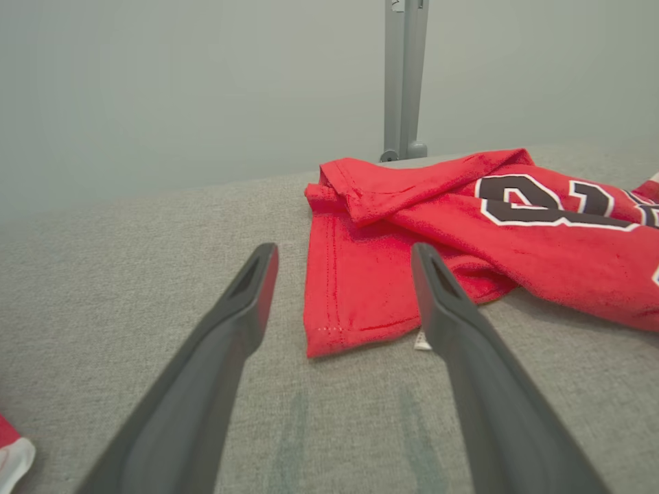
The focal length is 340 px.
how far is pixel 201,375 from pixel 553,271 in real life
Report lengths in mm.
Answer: Roughly 166 mm in a straight line.
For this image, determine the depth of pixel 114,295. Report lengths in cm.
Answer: It's about 20.5 cm away.
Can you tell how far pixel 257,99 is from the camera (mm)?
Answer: 519 mm, roughly.
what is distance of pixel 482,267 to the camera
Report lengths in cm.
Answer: Approximately 17.5 cm.
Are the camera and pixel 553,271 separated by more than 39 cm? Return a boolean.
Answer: false
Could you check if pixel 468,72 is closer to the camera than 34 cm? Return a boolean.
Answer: false
